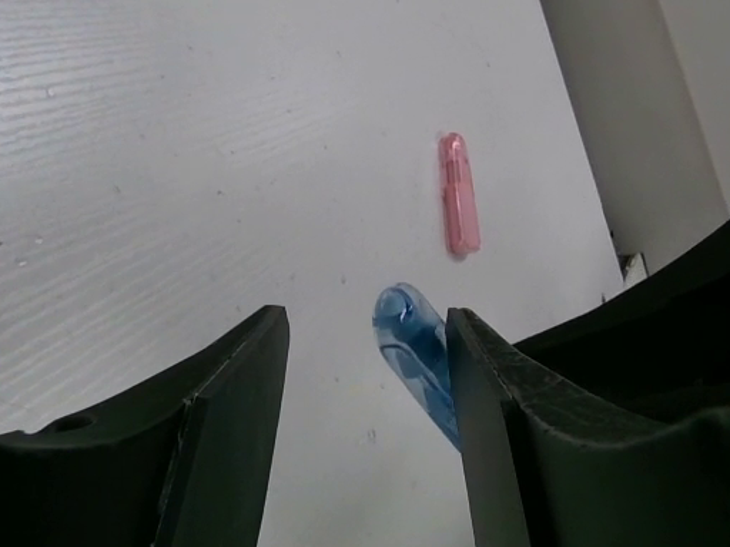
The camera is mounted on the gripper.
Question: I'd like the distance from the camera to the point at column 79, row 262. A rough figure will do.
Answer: 19 centimeters.

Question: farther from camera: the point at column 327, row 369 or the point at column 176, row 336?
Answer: The point at column 327, row 369.

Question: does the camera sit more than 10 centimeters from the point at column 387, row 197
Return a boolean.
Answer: True

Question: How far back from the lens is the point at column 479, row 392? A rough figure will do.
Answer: 10 centimeters.

